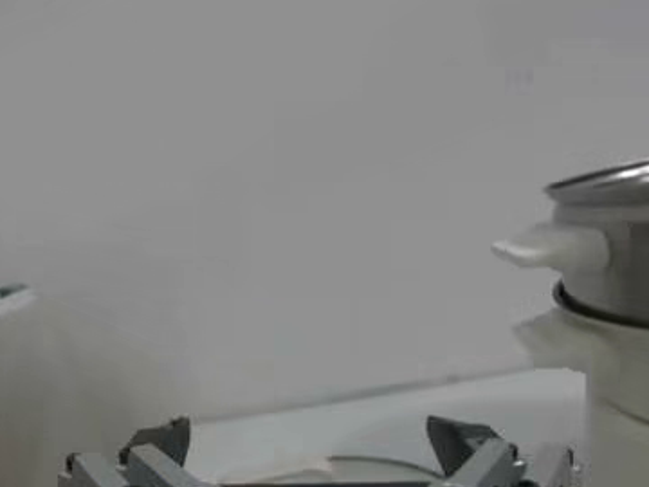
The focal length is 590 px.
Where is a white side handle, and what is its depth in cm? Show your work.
Location: (568, 249)
Endpoints: (498, 241), (608, 253)
Apparent span = √((608 - 498)² + (253 - 241)²) = 111 px
Actual span ≈ 6.2 cm
Depth = focal length · actual span / apparent span = 590 · 6.2 / 111 = 33.0 cm
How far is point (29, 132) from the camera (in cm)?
72.4
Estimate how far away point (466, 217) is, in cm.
67.4
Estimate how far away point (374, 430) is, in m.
0.608
